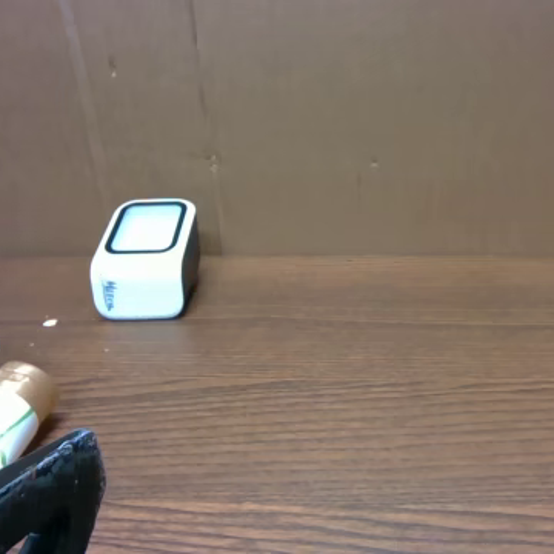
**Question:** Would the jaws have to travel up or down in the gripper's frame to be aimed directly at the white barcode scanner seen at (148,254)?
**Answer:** down

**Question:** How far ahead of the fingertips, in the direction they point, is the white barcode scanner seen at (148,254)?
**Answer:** about 38.2 centimetres

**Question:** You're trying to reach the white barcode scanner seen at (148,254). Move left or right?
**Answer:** left

